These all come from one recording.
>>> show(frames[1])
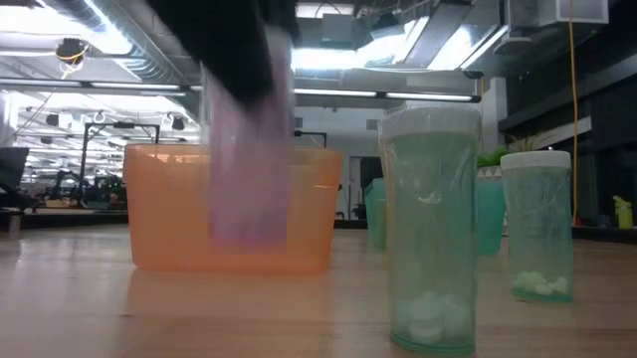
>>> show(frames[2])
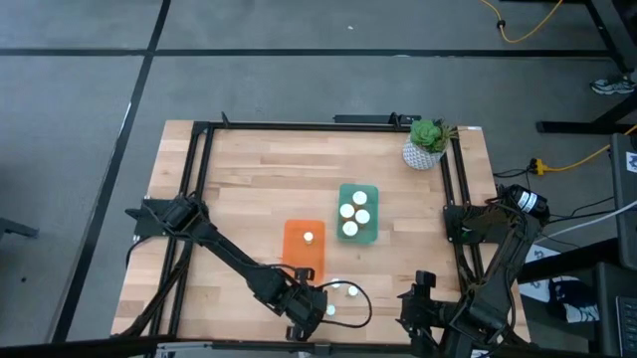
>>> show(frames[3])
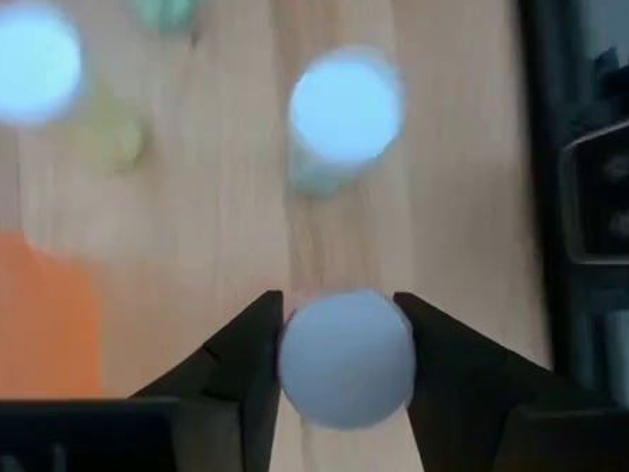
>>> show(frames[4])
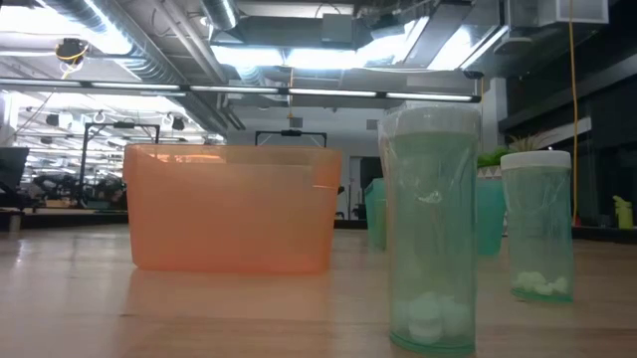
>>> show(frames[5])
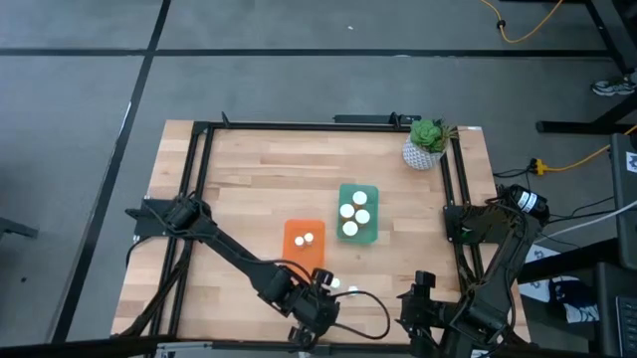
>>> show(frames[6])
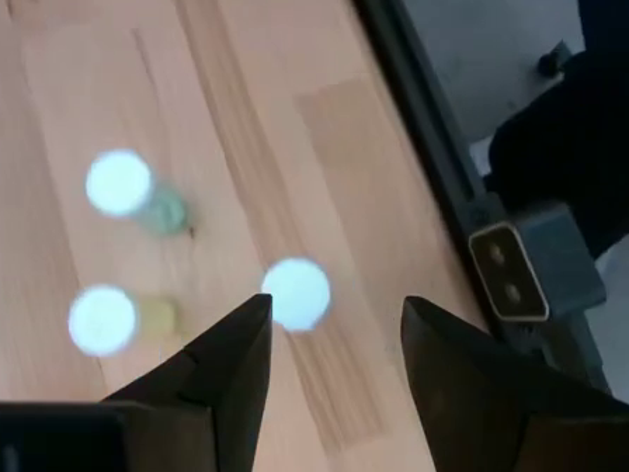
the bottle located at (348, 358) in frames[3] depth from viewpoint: 8.5 centimetres
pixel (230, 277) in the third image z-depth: 16.5 centimetres
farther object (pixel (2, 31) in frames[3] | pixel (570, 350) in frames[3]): Pixel (570, 350) in frames[3]
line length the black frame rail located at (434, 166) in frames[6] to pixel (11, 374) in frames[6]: 24.8 centimetres
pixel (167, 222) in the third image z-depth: 16.4 centimetres
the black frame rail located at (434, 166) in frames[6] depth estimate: 24.7 centimetres
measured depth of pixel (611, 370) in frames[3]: 17.2 centimetres
